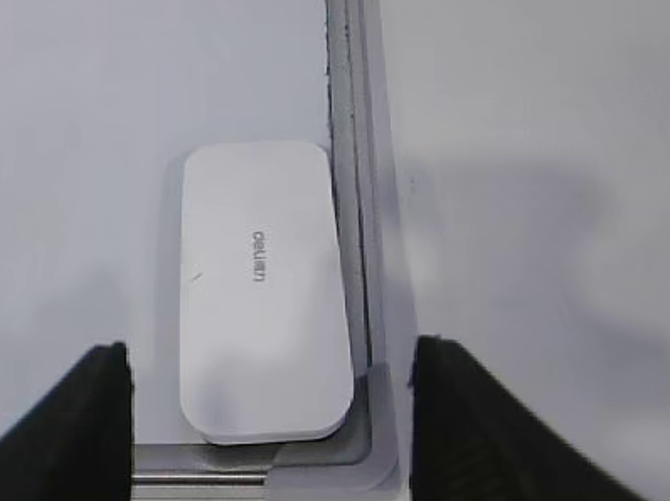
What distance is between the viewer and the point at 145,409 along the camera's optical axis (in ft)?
1.05

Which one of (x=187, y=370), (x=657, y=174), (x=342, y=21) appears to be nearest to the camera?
(x=187, y=370)

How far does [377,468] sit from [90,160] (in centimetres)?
19.9

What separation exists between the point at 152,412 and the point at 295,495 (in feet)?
0.21

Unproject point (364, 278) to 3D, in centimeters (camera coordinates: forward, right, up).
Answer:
(35.8, 1.3, -1.2)

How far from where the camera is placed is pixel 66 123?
40.0cm

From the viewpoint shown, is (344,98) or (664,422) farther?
(344,98)

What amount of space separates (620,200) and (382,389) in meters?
0.15

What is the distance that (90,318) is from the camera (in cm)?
34.1

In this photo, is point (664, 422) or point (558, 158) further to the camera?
point (558, 158)

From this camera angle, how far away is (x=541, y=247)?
0.38 metres

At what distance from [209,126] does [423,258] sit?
0.405 ft

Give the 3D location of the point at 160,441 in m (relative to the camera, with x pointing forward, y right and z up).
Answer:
(0.312, -0.066, -0.072)

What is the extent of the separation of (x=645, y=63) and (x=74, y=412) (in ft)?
1.36

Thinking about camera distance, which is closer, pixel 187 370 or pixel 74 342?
pixel 187 370

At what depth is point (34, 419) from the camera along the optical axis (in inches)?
3.64

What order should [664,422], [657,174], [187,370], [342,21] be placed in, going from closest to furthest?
1. [187,370]
2. [664,422]
3. [657,174]
4. [342,21]

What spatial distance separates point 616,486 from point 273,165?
28.6cm

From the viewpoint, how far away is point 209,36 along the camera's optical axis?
0.44 m

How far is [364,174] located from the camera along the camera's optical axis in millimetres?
390

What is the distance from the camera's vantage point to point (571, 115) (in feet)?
1.38

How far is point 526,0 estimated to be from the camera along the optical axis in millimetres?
467

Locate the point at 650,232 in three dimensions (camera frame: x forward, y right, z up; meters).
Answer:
(0.382, 0.140, 0.008)
